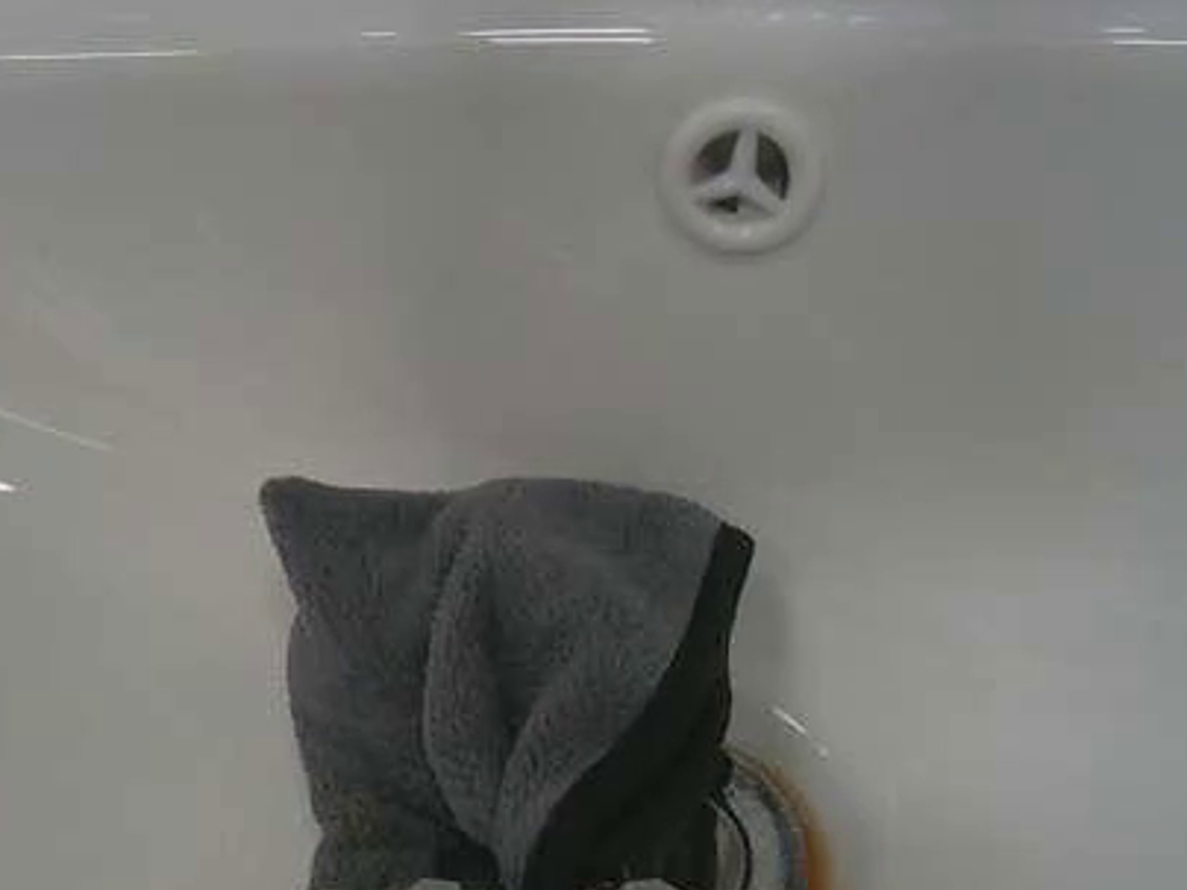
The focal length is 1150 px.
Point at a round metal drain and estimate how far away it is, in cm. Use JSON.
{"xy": [735, 168], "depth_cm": 20.3}
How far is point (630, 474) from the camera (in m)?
0.25
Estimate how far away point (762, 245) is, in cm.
21.0
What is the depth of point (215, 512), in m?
0.27
